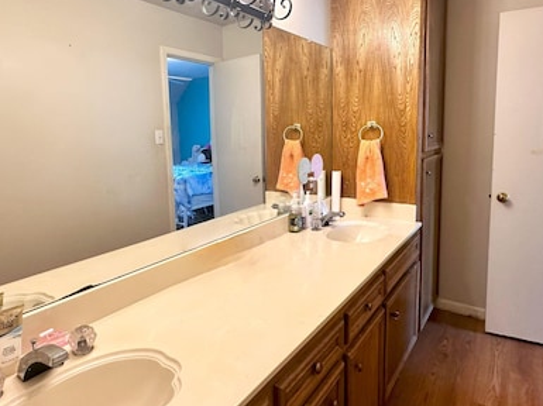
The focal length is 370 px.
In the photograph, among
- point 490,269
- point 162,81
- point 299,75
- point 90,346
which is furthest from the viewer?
point 490,269

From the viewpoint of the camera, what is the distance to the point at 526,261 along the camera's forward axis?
2.35 meters

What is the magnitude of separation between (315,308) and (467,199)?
1.98m

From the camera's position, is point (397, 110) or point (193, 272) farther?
point (397, 110)

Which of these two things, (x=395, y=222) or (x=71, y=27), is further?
(x=395, y=222)

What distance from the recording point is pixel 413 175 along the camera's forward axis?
7.10 feet

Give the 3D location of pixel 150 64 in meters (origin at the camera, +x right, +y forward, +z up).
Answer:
(-0.41, 1.24, 0.48)

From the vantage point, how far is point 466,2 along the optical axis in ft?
7.95

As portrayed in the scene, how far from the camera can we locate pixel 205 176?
153cm

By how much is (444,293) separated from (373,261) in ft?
5.39

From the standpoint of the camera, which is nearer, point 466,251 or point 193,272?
point 193,272

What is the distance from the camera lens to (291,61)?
1999mm

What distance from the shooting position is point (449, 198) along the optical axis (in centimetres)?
272

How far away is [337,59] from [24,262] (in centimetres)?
198

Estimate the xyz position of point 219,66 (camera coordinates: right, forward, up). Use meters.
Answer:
(-0.22, 1.51, 0.57)

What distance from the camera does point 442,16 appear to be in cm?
236

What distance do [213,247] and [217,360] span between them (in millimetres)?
634

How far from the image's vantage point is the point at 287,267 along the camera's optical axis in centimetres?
153

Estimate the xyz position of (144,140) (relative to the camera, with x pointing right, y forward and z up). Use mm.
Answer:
(-429, 1249, 218)

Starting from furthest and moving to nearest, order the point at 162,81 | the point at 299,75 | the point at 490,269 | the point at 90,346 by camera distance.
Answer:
the point at 490,269
the point at 299,75
the point at 162,81
the point at 90,346

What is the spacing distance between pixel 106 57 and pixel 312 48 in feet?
4.43

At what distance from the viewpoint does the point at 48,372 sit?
0.88 m

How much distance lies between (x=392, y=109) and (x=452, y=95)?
73cm
